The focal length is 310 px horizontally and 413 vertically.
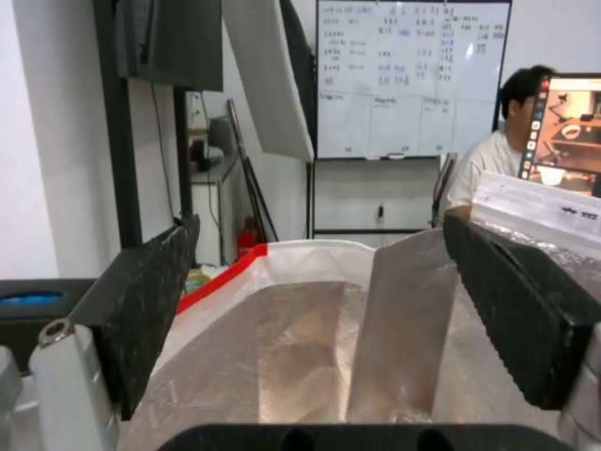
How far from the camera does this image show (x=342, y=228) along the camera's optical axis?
3.046 m

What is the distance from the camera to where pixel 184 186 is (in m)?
1.291

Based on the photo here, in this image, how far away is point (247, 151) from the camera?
283.2 centimetres

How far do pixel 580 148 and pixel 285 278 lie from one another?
1249 millimetres

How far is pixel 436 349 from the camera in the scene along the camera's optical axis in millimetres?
310

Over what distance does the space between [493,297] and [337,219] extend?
2937mm

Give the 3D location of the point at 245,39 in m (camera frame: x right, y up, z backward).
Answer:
(-0.291, 0.725, -1.585)

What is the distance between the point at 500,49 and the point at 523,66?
27.6cm

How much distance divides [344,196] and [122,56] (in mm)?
2521

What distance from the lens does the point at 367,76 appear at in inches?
102.02

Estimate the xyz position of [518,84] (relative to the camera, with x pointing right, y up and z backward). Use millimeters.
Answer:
(1143, 559, -1599)

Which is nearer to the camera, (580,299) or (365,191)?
(580,299)

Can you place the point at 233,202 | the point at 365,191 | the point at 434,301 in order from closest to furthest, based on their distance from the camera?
the point at 434,301 → the point at 233,202 → the point at 365,191

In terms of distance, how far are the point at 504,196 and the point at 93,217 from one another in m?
0.858

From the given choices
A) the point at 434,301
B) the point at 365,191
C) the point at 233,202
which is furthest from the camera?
the point at 365,191

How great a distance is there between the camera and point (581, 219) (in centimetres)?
22.3

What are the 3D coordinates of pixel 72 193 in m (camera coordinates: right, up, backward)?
(-0.520, 0.054, -0.688)

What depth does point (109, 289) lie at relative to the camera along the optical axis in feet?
0.263

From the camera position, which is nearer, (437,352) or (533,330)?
(533,330)

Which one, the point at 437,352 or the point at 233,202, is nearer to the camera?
the point at 437,352

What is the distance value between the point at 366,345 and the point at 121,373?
0.246m

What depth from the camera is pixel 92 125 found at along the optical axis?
749mm

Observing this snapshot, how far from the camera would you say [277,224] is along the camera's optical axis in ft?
9.802
